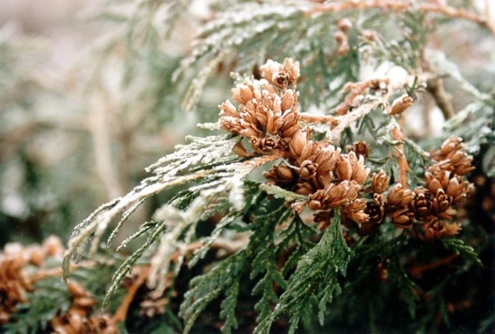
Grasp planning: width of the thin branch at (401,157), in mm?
2mm.
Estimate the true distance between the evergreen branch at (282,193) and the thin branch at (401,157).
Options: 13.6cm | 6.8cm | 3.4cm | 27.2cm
3.4cm
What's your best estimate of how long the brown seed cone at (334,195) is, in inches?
0.4in.
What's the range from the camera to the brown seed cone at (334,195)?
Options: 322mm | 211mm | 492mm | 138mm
138mm
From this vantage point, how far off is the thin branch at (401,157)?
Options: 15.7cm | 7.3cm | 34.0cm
15.7cm
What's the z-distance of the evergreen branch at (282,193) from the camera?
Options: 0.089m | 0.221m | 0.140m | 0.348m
0.140m
